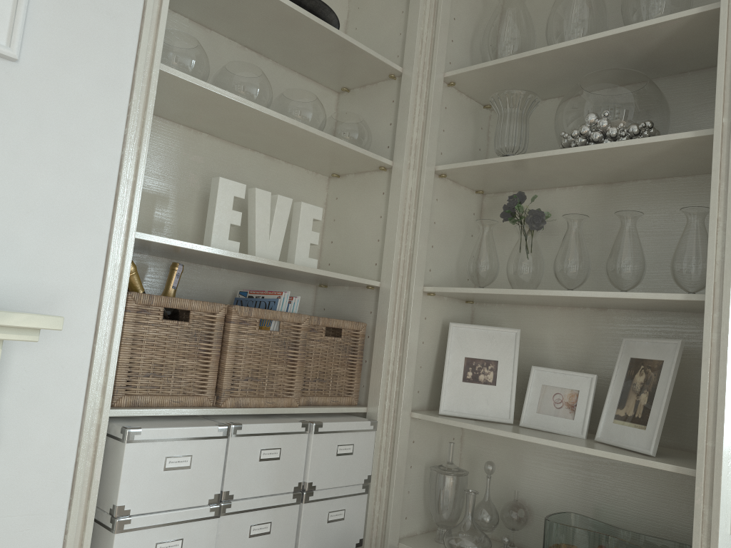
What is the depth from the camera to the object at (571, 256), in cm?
193.6
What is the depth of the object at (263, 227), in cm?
187.7
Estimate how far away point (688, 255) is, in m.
1.646
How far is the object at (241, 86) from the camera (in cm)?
183.4
